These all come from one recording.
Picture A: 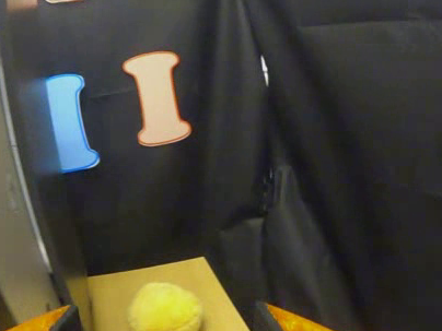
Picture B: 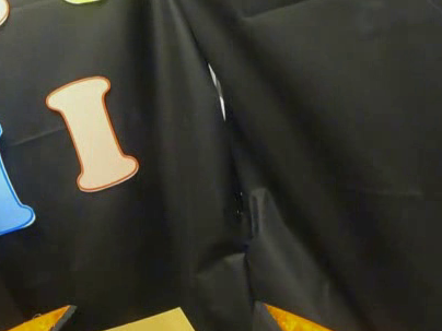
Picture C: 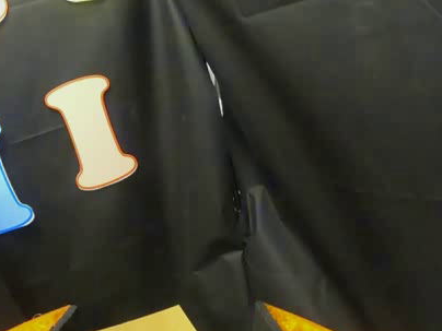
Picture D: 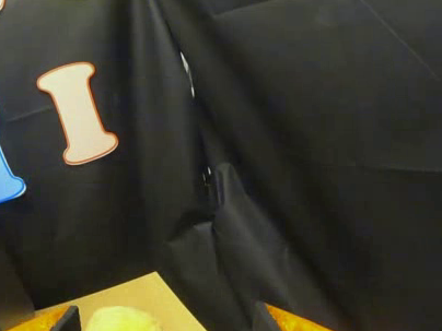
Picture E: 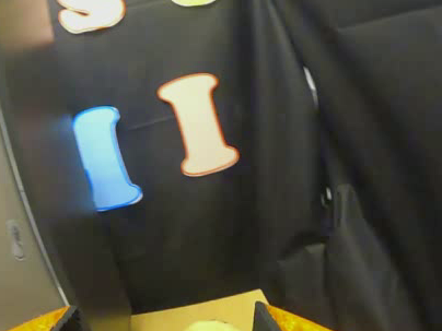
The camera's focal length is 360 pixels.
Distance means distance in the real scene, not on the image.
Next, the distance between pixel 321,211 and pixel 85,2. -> roughly 90.9 centimeters
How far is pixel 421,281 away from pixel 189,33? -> 90.4 centimeters
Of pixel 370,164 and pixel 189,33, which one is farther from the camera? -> That's pixel 189,33.
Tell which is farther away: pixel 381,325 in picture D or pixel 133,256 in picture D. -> Pixel 133,256 in picture D.
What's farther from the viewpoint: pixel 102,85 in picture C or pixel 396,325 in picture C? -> I'd go with pixel 102,85 in picture C.
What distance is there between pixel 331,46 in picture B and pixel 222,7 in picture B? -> Around 27.6 centimeters, point to point.
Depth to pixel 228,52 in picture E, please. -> Roughly 92.1 centimeters from the viewpoint.
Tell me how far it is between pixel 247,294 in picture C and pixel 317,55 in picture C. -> About 67.1 centimeters.
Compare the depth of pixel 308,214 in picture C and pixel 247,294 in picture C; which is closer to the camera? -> Pixel 308,214 in picture C is the nearer one.
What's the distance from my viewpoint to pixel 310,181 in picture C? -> Somewhere near 64.0 centimeters.
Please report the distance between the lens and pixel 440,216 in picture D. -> Roughly 49.8 centimeters from the viewpoint.
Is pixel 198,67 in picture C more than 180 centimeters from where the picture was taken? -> no
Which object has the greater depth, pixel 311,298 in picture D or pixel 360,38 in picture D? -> Pixel 311,298 in picture D lies farther out.
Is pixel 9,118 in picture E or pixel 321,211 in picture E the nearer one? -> Pixel 9,118 in picture E.
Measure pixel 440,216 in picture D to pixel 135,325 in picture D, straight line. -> Around 59.2 centimeters, point to point.
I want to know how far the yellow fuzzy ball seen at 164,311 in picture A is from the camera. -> That's 65.6 centimeters.
